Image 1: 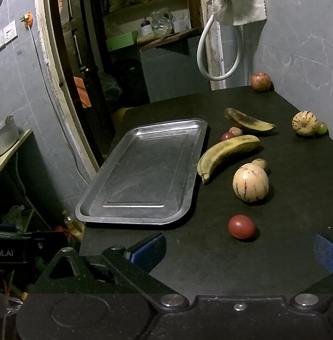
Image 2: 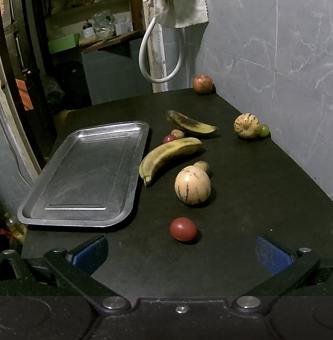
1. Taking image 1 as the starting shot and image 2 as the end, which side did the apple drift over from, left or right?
Right
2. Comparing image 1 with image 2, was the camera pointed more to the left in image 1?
Yes
